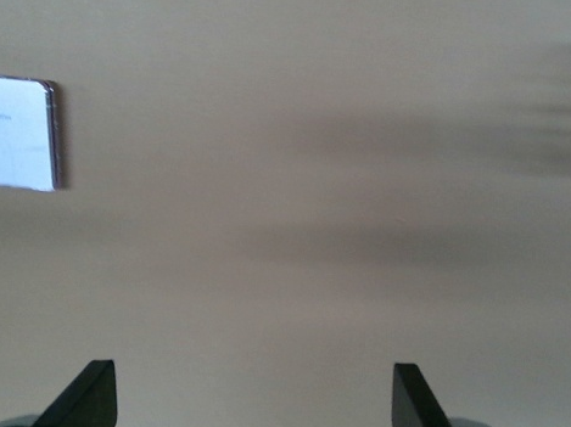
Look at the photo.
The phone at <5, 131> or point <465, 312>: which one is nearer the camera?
phone at <5, 131>
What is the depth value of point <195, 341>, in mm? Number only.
436
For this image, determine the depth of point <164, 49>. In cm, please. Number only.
35.3
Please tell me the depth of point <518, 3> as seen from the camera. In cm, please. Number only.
33.8
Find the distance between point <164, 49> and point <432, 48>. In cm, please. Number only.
20.2
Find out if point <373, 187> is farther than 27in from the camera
no
